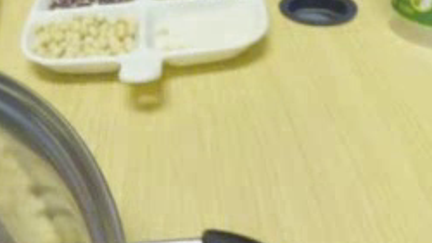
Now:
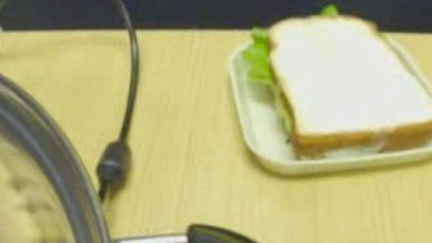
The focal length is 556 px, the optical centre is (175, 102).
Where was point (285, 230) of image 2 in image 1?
out of view
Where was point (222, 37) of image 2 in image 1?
out of view
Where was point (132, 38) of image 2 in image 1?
out of view
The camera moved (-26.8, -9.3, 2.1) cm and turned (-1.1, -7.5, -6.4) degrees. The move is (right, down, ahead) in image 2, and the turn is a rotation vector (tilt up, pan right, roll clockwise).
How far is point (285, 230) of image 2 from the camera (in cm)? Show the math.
In image 1: out of view, so can't triangulate
Depth by eye ≈ 31.4 cm
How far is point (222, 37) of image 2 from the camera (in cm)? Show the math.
In image 1: out of view, so can't triangulate
Depth by eye ≈ 49.0 cm
